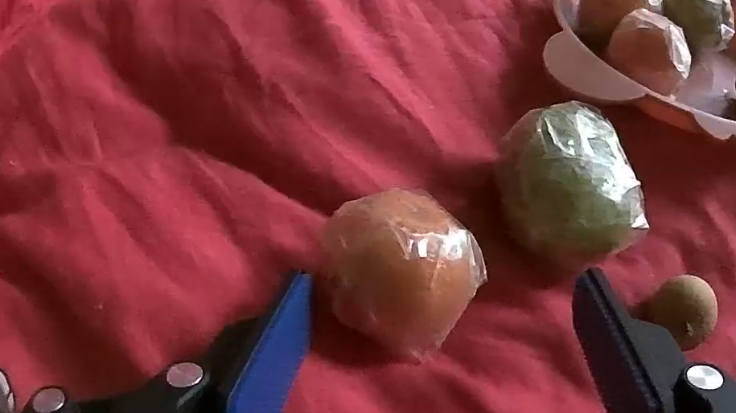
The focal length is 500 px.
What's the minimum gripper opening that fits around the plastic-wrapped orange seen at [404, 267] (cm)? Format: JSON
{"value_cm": 4.0}
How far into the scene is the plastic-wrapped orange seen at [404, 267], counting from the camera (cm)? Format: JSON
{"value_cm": 11.2}
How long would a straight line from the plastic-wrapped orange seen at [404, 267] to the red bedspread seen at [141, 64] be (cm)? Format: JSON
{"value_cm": 14.3}
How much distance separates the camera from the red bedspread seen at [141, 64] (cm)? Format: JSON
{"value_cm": 17.2}
